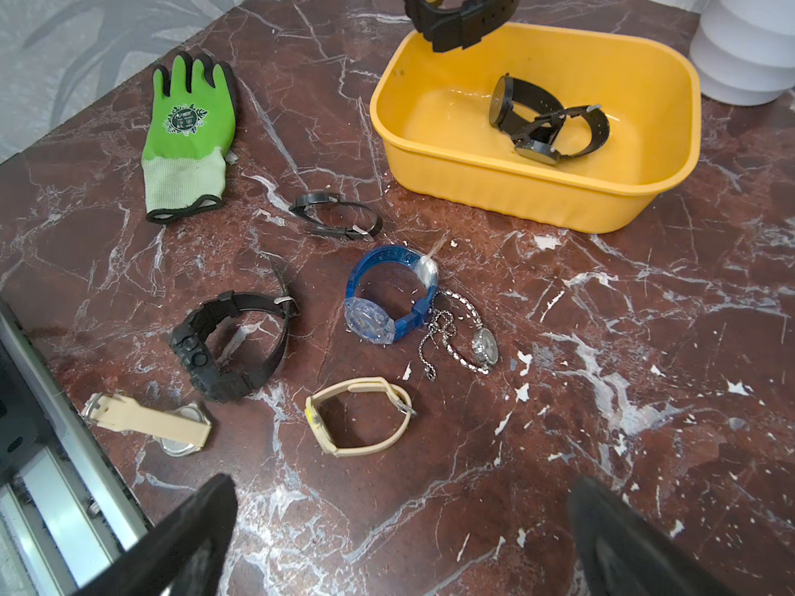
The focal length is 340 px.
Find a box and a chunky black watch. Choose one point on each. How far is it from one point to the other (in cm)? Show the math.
Box: pixel (529, 191), depth ~ 26.0 cm
Chunky black watch: pixel (456, 21), depth ~ 21.0 cm
Gap across the image ~ 10.5 cm
Depth gap = 26.0 - 21.0 = 5.0 cm
Total distance = sqrt(gap across the image**2 + depth gap**2) = sqrt(10.5**2 + 5.0**2) = 11.6 cm
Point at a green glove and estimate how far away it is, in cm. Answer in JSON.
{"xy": [190, 133], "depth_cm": 37.2}
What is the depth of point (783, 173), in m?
0.299
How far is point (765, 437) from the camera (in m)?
0.218
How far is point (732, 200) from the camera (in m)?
0.293
